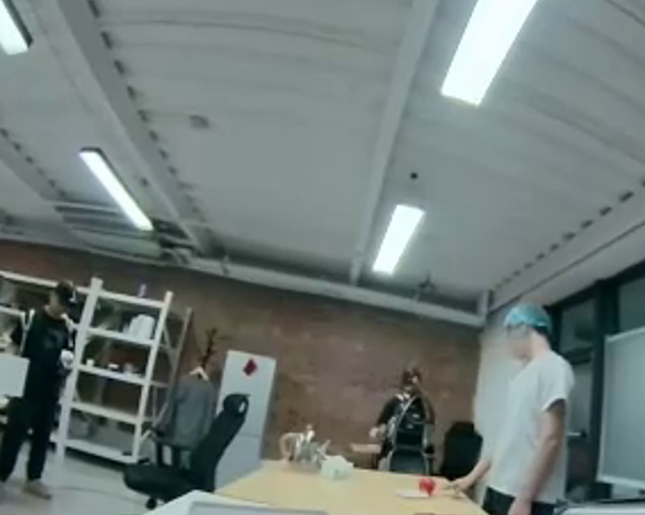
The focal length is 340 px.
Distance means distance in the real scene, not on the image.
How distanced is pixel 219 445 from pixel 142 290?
2461 millimetres

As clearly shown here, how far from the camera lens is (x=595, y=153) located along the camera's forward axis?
5.859 ft

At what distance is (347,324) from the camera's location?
439.7cm

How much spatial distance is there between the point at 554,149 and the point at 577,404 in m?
2.411

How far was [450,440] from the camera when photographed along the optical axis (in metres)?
3.550

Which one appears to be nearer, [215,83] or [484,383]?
[215,83]

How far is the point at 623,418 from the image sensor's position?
1.770m

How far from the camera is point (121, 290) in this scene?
463.3 centimetres

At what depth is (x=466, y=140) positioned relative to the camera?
2.147 meters

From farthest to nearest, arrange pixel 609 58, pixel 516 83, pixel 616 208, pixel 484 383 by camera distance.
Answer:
pixel 484 383 → pixel 616 208 → pixel 516 83 → pixel 609 58

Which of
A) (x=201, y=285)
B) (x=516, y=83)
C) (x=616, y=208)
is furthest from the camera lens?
(x=201, y=285)

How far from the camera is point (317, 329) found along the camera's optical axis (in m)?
4.380

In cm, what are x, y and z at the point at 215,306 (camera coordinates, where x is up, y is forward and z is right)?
(-58.5, 451.6, -137.6)

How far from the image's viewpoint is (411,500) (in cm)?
115.6

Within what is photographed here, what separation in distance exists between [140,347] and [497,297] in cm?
446.6

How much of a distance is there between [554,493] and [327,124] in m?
2.498

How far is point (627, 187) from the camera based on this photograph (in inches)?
73.72

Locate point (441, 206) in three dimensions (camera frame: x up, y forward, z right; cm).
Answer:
(46.6, 286.9, 97.9)

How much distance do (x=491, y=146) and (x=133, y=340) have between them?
389.7 centimetres

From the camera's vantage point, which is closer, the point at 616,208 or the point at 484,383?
the point at 616,208

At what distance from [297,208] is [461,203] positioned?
5.176 ft

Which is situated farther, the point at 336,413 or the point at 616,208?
the point at 336,413

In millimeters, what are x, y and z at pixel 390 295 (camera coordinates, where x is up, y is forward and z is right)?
(-451, 4226, 830)
